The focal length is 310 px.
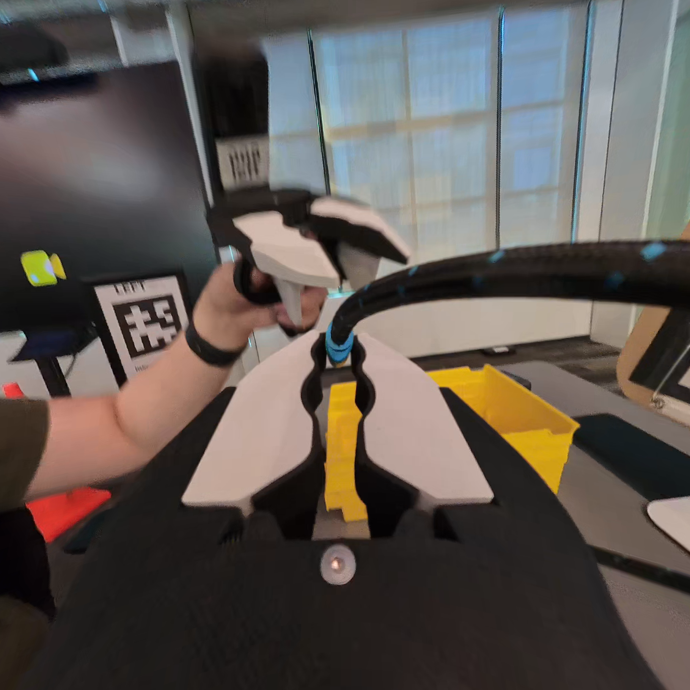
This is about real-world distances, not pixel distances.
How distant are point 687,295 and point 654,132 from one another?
11.900 feet

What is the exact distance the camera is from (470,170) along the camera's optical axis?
110.04 inches

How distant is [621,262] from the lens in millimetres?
35

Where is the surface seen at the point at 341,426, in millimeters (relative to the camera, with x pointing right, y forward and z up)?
(-8, 537, -145)

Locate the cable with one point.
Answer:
(530,271)

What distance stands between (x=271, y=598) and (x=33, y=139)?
1931mm

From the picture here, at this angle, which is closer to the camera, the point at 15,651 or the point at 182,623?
the point at 182,623

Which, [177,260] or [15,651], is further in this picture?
[177,260]

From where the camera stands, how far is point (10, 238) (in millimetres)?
1328

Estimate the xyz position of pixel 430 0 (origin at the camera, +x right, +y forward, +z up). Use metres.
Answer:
(0.655, 2.417, 2.640)

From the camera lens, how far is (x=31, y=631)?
34.9 cm

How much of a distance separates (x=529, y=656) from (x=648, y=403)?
0.396 metres

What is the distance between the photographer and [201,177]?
1.311m

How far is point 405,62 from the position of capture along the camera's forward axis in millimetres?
2570

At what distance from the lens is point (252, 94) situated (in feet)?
0.648

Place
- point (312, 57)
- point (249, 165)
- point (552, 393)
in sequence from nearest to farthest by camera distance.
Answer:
point (249, 165) → point (552, 393) → point (312, 57)

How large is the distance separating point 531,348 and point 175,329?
325.0 cm

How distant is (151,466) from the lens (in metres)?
0.070
